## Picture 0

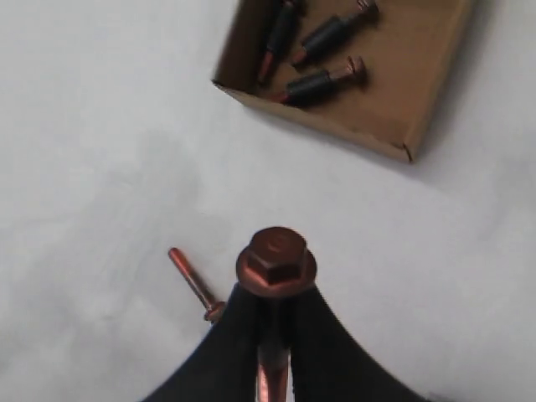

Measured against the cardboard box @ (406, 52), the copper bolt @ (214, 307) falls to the left in the image.
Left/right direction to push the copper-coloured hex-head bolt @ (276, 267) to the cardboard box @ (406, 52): right.
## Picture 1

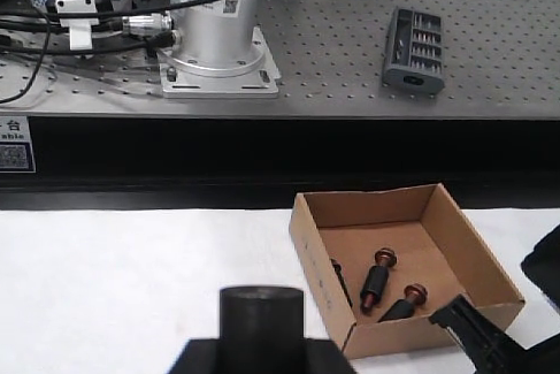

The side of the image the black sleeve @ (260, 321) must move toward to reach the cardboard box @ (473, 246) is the right.
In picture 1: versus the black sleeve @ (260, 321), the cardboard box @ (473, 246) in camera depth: farther
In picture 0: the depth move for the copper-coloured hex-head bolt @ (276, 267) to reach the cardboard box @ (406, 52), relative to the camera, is farther
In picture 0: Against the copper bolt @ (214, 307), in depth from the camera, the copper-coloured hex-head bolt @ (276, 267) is closer.
